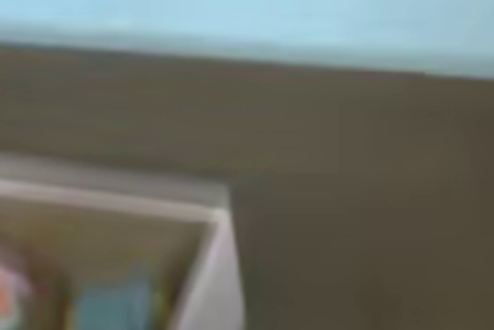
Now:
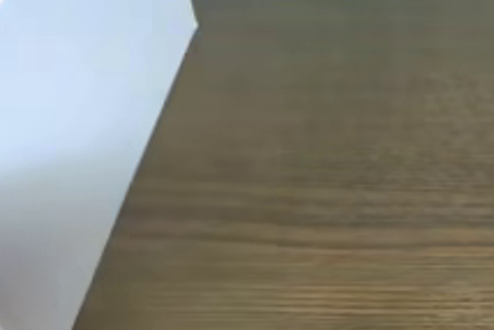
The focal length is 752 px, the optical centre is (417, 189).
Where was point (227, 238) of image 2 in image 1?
out of view
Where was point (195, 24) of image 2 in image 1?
[247, 322]
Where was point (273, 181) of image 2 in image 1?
out of view
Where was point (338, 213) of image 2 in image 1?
out of view
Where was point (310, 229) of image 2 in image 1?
out of view
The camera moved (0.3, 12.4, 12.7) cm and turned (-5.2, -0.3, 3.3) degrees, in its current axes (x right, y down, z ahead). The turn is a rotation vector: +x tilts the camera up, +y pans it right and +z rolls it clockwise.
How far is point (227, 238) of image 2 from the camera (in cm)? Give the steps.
In image 1: out of view, so can't triangulate
Estimated depth ≈ 26.9 cm
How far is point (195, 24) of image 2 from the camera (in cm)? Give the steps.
In image 1: (247, 322)
Lens distortion: small
Without the rotation = (247, 322) rotated by (5.2, 0.3, -3.3) degrees = (259, 262)
Parallax in y = 262 - 24 = 238 px
Pixels from centre = 262 - 189 = 73 px
Depth = (focal length * move down - pixels from centre * move ahead) / parallax = (752 * 12.4 - 73 * 12.7) / 238 = (9324.8 - 927.1) / 238 = 8397.7 / 238 = 35.3 cm
